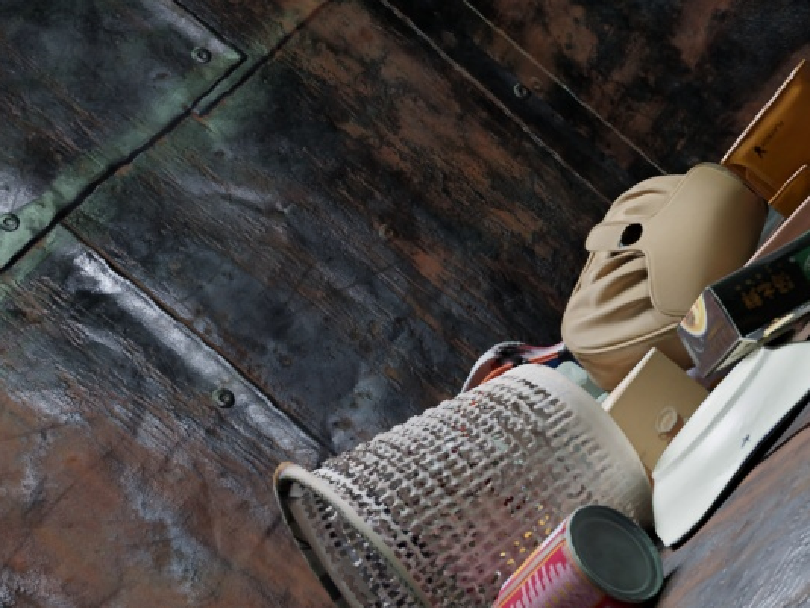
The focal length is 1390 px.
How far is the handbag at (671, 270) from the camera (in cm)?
113.3
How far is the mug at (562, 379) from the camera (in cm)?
117.6
